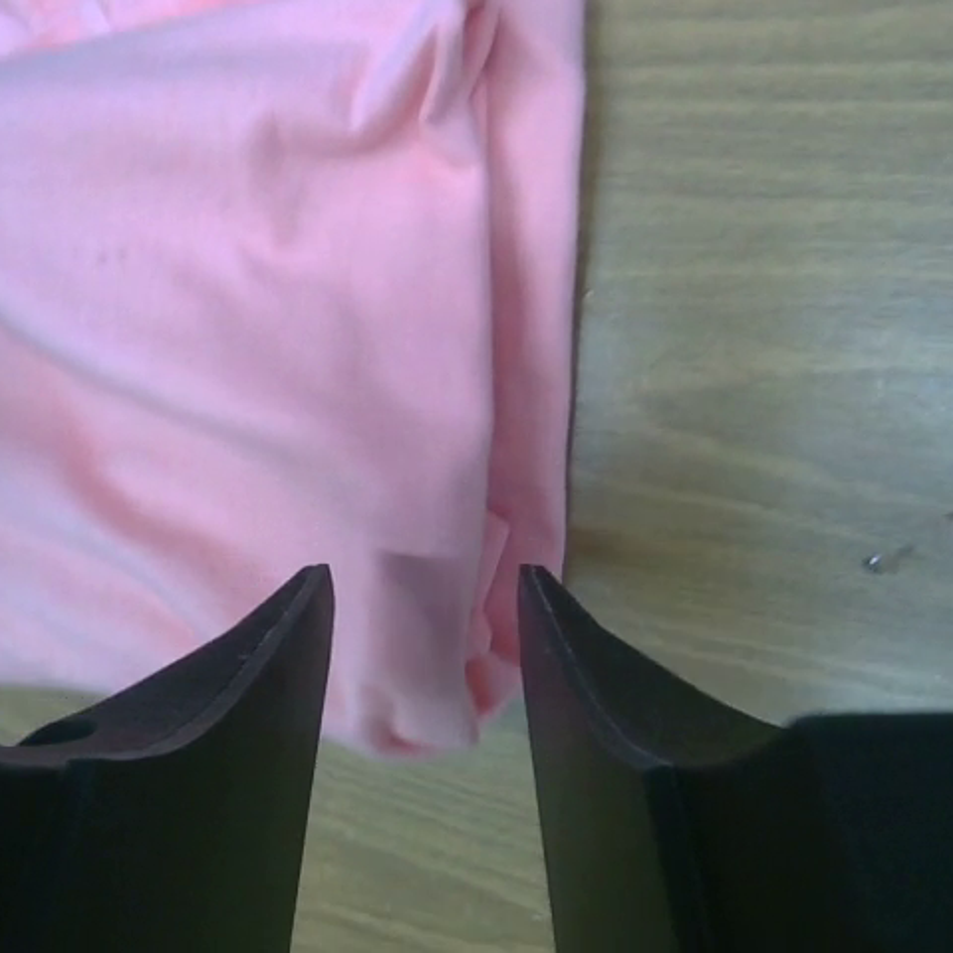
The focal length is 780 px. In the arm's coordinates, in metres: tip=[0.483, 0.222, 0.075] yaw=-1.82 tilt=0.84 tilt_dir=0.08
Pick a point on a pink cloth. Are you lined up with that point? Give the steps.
Pink cloth: at (203, 276)
Going straight down, the gripper lands at: (465, 560)
Offset right in the picture ≈ -0.058 m
Offset up in the picture ≈ 0.064 m
Picture right, in the arm's axes = (cos(yaw), sin(yaw)) = (cos(-1.82), sin(-1.82)) = (-0.247, -0.969)
Picture up, in the arm's axes = (-sin(yaw), cos(yaw)) = (0.969, -0.247)
Move = offset right × picture right + offset up × picture up = -0.058 × (-0.247, -0.969) + 0.064 × (0.969, -0.247) = (0.076, 0.040) m
New position = tip + move = (0.483, 0.222) + (0.076, 0.040) = (0.559, 0.262) m
Length of the move = √(0.076² + 0.040²) = 0.086 m
Lined up (within 0.02 m)? 0.086 ≥ 0.02, so no
